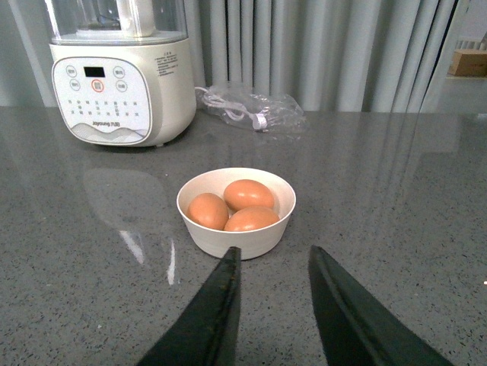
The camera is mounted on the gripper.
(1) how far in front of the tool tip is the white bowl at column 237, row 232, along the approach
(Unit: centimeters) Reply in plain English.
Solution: The remaining forward travel before the fingers are even with the white bowl at column 237, row 232 is 12.6cm.
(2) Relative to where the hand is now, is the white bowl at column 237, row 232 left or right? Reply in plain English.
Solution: The white bowl at column 237, row 232 is positioned to the gripper's left.
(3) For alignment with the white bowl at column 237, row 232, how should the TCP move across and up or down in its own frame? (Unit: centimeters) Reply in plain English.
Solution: The alignment correction needed for the white bowl at column 237, row 232 in gripper coordinates is 1.4cm left and 9.2cm down.
